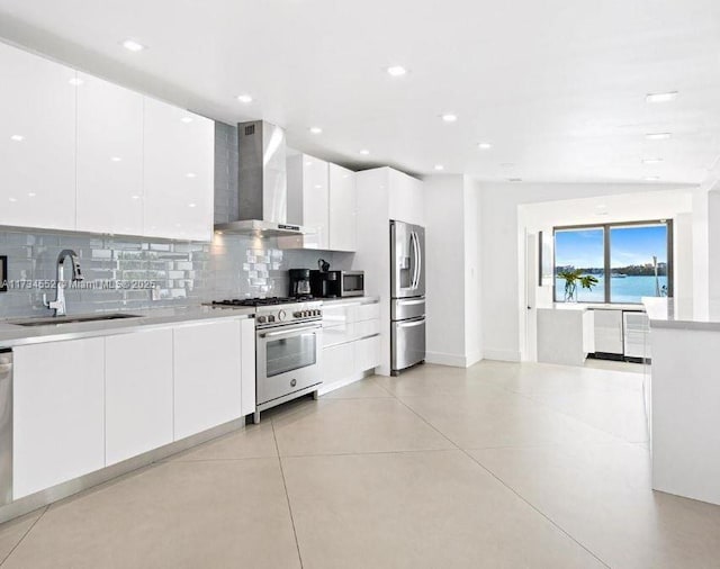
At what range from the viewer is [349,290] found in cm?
502

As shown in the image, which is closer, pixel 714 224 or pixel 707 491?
pixel 707 491

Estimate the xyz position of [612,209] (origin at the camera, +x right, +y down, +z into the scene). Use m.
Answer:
(3.76, -1.11, 6.84)

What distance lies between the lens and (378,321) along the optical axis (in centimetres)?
528

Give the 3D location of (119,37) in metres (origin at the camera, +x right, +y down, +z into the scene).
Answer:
(-1.31, -1.35, 2.51)

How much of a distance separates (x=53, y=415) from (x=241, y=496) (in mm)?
1019

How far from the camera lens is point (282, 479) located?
2631mm

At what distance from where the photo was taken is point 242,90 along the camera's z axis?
330cm

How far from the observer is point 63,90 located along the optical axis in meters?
2.58

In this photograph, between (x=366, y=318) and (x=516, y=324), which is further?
(x=516, y=324)

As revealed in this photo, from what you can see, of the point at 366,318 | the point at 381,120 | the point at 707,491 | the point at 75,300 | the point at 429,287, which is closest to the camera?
the point at 707,491

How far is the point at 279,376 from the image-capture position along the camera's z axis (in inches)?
148

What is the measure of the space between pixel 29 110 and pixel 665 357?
3677 mm

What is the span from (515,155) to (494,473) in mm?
3286

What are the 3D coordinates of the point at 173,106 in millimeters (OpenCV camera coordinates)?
(-1320, -1265, 3254)

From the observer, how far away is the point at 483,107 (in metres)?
3.45

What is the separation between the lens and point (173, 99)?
11.3 ft

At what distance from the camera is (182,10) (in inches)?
88.9

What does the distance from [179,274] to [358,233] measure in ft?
7.50

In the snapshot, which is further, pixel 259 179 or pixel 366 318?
pixel 366 318

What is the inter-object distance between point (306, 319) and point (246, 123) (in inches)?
71.7

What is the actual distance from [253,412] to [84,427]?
1.31 m

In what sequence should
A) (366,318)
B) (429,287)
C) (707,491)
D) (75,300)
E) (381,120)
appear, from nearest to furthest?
(707,491), (75,300), (381,120), (366,318), (429,287)
